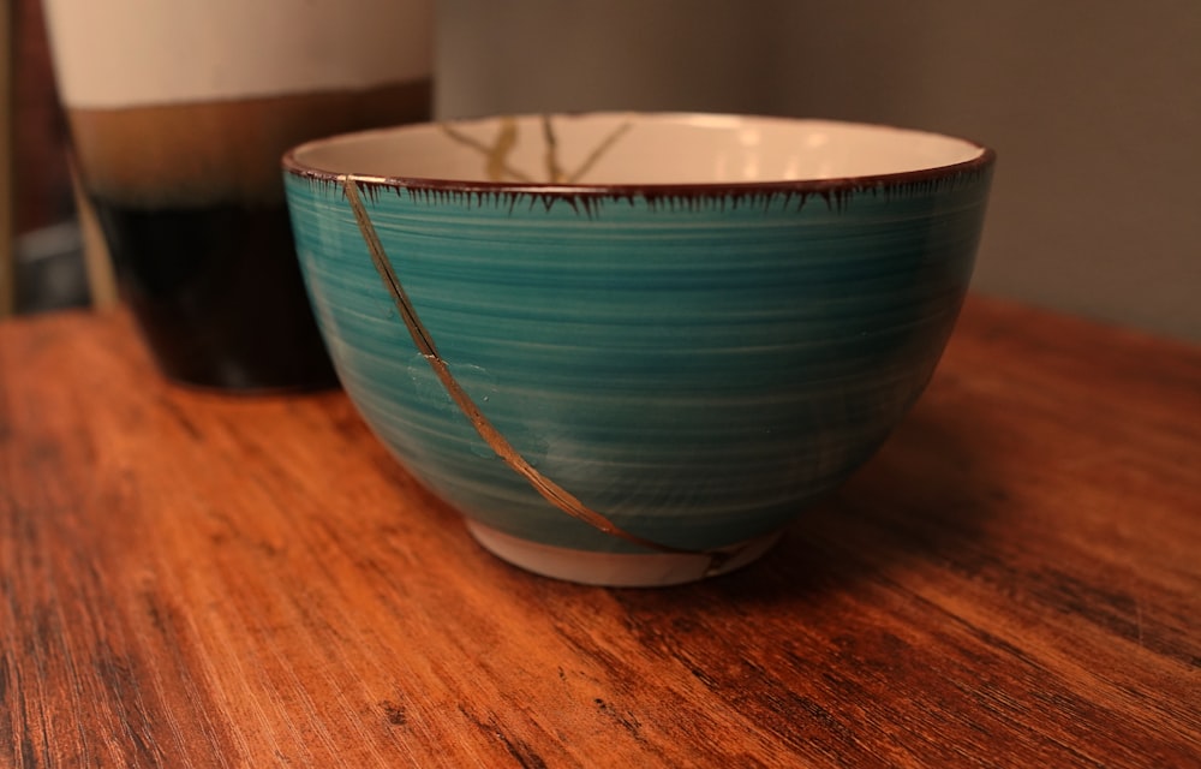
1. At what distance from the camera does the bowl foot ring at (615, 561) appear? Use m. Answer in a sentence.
The bowl foot ring at (615, 561) has a depth from the camera of 0.38 m.
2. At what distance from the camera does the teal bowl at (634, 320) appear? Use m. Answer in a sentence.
The teal bowl at (634, 320) has a depth from the camera of 0.32 m.
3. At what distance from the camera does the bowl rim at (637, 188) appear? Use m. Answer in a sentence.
The bowl rim at (637, 188) has a depth from the camera of 0.32 m.
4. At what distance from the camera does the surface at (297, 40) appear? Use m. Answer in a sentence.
The surface at (297, 40) has a depth from the camera of 0.49 m.
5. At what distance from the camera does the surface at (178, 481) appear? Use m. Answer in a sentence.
The surface at (178, 481) has a depth from the camera of 0.46 m.
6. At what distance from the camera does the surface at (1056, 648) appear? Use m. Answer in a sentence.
The surface at (1056, 648) has a depth from the camera of 0.36 m.
